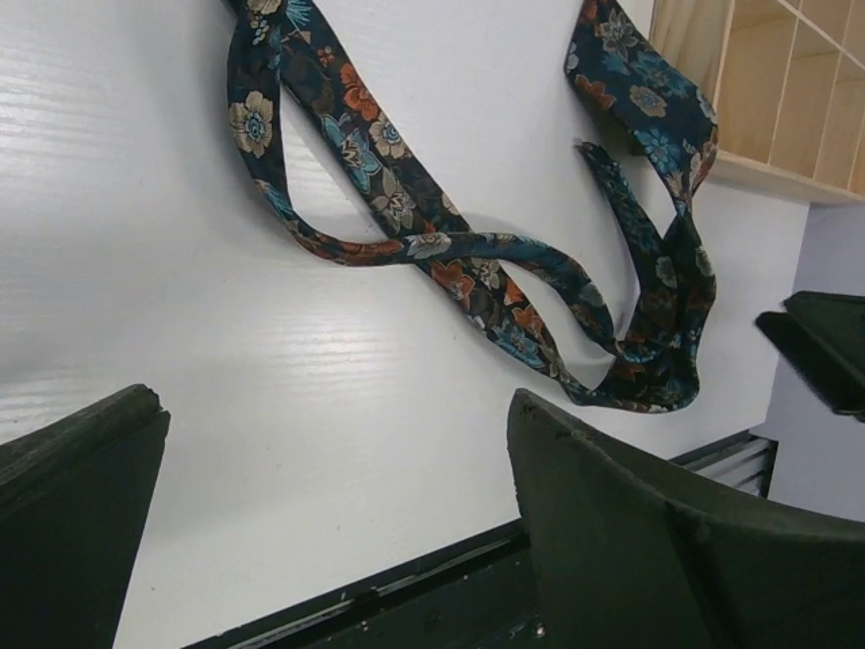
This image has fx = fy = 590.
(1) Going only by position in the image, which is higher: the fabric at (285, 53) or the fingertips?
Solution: The fabric at (285, 53).
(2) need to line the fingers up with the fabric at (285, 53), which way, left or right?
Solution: Left.
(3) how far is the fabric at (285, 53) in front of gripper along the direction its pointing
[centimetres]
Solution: 15.1 centimetres.
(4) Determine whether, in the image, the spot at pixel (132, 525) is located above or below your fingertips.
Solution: Below.
